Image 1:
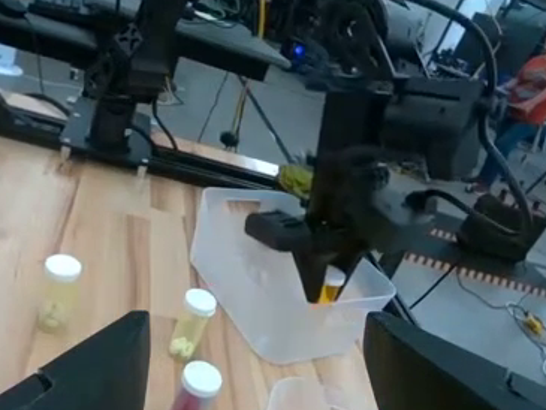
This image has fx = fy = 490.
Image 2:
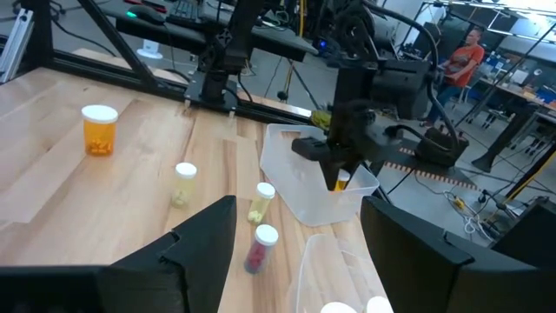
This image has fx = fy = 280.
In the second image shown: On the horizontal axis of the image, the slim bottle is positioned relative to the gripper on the left.
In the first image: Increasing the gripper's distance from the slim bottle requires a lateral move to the right.
